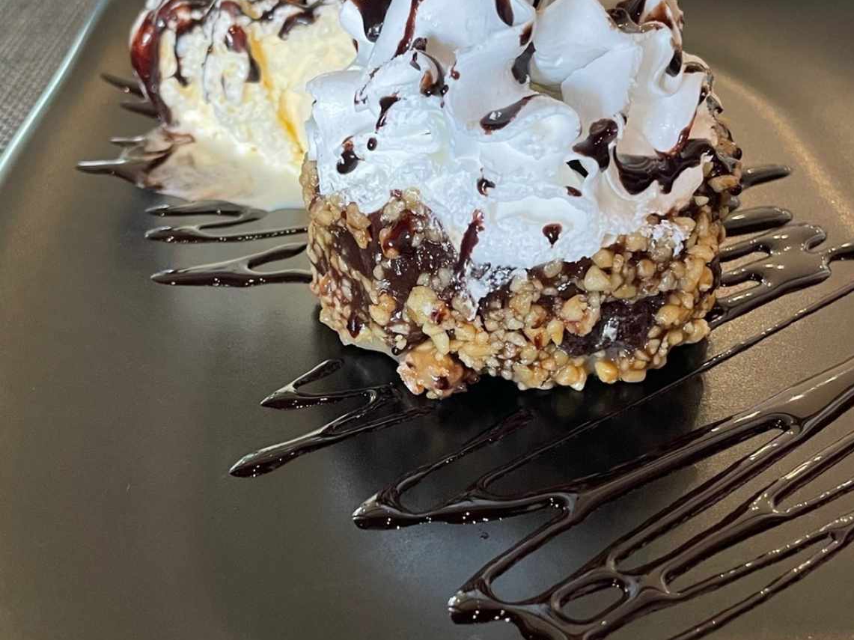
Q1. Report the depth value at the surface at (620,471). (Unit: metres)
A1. 0.278 m

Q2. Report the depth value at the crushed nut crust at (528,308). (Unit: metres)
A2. 0.288 m

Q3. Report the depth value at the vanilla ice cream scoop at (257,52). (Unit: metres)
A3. 0.362 m

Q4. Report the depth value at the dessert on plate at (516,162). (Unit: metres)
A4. 0.279 m

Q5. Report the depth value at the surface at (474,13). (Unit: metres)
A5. 0.283 m

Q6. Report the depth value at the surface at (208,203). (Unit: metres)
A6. 0.353 m

